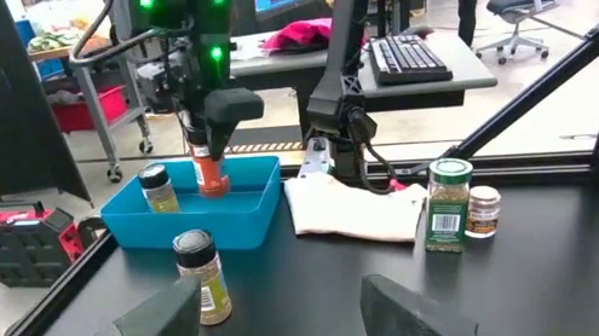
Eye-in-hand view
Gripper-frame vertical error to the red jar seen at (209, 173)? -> The gripper should go 6.8 centimeters down.
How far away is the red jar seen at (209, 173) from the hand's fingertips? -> My estimate: 44.8 centimeters.
